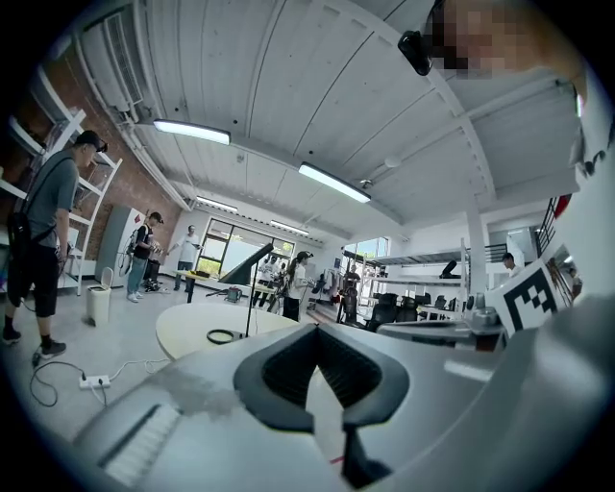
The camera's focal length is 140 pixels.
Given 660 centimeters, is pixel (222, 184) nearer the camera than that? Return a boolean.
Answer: true
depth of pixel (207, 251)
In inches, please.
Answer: 168.4
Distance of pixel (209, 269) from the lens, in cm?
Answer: 432.5
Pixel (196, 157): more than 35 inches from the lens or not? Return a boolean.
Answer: true
